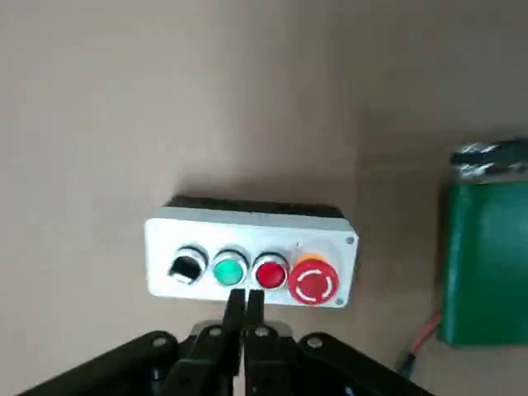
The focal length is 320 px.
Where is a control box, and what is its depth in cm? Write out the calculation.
Pixel: (211, 247)
Edges: (146, 244), (355, 258)
Size in pixels = sqrt((355 - 146)^2 + (258 - 244)^2) = 209 px
Real size ≈ 17.0 cm
Depth = focal length * real size / size in pixels = 320 * 17.0 / 209 = 26.0 cm
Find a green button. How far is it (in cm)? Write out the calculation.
Pixel: (228, 271)
Edges: (216, 277), (241, 267)
Size in pixels = sqrt((241 - 216)^2 + (277 - 267)^2) = 27 px
Real size ≈ 2.1 cm
Depth = focal length * real size / size in pixels = 320 * 2.1 / 27 = 24.9 cm
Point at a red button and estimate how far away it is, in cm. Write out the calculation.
Pixel: (270, 275)
Edges: (255, 275), (285, 275)
Size in pixels = 285 - 255 = 30 px
Real size ≈ 2.4 cm
Depth = focal length * real size / size in pixels = 320 * 2.4 / 30 = 25.6 cm
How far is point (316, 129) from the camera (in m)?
0.296
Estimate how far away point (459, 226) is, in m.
0.259
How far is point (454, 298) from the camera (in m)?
0.275
